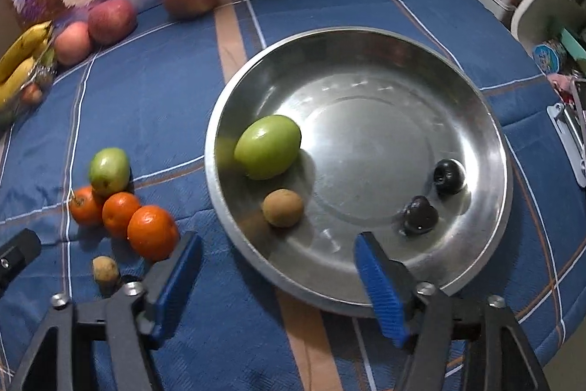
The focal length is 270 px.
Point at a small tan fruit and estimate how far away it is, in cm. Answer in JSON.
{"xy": [283, 206], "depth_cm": 16.9}
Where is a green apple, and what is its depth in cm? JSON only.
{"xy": [109, 167], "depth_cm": 18.0}
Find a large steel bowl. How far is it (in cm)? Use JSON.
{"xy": [380, 106], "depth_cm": 21.6}
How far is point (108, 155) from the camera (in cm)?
18.6
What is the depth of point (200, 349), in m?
0.15
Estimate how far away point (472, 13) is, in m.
0.27
